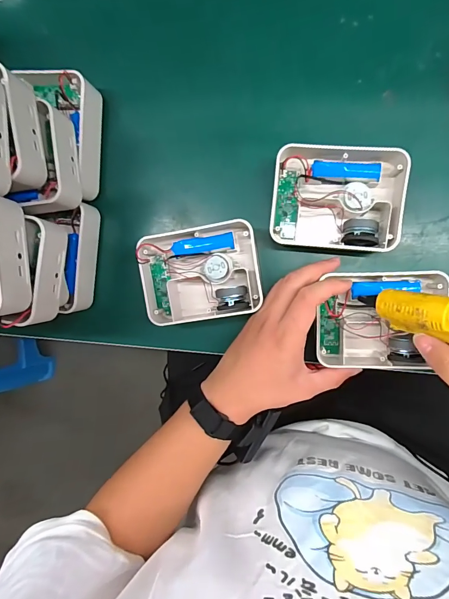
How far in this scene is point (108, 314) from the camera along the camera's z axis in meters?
0.49

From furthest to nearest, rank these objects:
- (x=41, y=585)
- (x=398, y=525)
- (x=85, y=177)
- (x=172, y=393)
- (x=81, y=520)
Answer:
1. (x=172, y=393)
2. (x=85, y=177)
3. (x=81, y=520)
4. (x=398, y=525)
5. (x=41, y=585)

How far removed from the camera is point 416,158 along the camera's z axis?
0.38 metres

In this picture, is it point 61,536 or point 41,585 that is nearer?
point 41,585

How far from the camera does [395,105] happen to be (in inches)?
14.96

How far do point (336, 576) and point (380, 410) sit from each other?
12.69 inches

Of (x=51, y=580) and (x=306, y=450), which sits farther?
(x=306, y=450)

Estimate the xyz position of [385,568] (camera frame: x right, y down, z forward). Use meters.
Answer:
(0.124, 0.206, 0.267)

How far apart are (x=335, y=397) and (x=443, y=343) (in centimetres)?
31.2

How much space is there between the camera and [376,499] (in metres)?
0.34

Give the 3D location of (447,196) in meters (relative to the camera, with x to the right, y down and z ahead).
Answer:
(0.237, -0.109, 0.380)

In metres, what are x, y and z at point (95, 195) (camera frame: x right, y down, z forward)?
(-0.152, -0.123, 0.428)

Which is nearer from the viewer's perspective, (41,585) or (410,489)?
(41,585)

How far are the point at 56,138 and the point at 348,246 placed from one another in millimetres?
308

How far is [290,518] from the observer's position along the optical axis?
0.32 metres

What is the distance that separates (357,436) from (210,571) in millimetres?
278

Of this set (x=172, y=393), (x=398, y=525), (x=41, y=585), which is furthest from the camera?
(x=172, y=393)

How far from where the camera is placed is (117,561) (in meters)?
0.33

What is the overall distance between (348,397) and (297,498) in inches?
10.59

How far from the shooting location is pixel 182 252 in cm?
40.0

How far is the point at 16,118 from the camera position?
317 mm

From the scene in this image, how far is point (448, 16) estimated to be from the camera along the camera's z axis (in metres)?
0.37

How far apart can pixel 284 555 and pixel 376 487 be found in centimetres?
13.7
